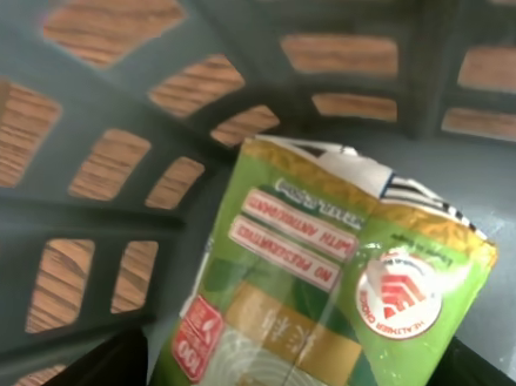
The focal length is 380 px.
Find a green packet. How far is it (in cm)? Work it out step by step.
Pixel: (333, 292)
Opposite edges: (204, 267), (439, 359)
Span in pixels = √((439 − 204)² + (359 − 267)²) = 252 px
Physical span ≈ 4.4 cm
Distance = focal length × physical span ÷ span in pixels = 380 × 4.4 ÷ 252 = 6.6 cm
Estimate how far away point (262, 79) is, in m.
0.085
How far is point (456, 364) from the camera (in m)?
0.071
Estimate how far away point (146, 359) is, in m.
0.097
